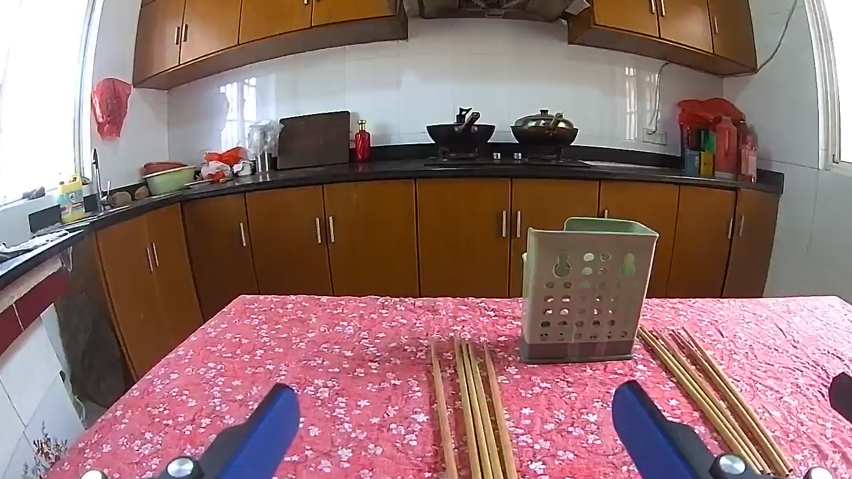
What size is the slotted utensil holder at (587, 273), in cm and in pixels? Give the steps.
Physical span ≈ 15.1 cm
Edges: (587, 360), (591, 217)
Span in the image = √((591 - 587)² + (360 - 217)²) = 143 px
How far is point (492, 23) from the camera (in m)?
1.642
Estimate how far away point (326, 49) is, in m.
1.659
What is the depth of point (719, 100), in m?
1.642
